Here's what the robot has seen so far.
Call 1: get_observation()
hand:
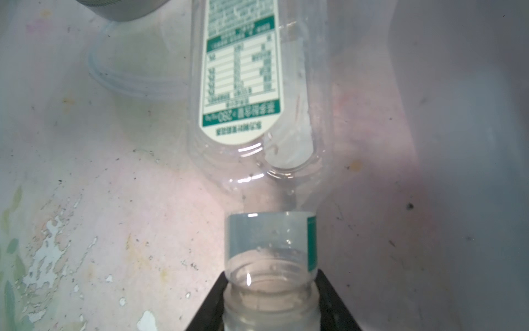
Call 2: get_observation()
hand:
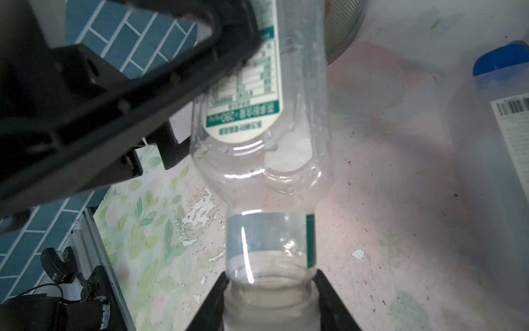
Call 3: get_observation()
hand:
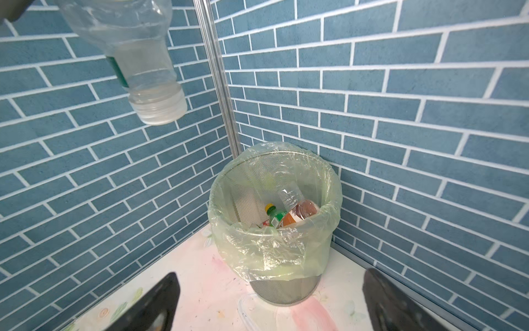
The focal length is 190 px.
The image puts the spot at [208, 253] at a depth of 61.6 cm.
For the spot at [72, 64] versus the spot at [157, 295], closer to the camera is the spot at [157, 295].
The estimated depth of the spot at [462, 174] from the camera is 30.4 cm.
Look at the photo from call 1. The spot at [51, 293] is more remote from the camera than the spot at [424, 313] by 10.1 cm.
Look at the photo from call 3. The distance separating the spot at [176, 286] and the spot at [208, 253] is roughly 58.4 cm.
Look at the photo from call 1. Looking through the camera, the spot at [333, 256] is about 10.7 cm away.
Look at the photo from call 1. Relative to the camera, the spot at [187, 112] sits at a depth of 14.8 cm.
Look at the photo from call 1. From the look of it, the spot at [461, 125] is 9.3 cm from the camera.
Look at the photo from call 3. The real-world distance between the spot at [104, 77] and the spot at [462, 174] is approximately 75.6 cm.
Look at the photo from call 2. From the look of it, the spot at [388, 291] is 18.3 cm from the camera.
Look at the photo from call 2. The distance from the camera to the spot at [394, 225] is 19.6 cm.
